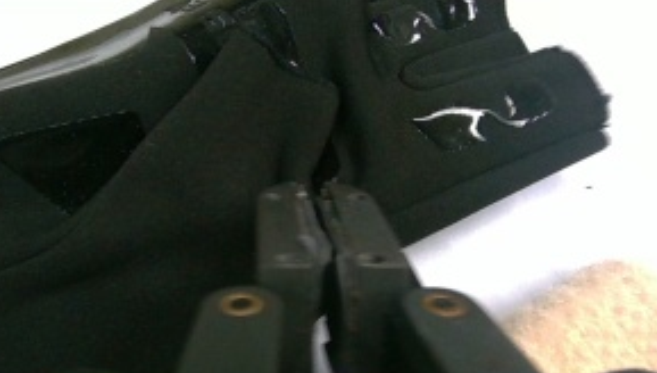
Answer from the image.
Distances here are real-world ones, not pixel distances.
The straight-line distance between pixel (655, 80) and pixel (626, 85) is 1 cm.
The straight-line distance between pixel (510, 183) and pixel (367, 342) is 6 cm.
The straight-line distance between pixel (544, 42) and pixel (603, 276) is 7 cm.
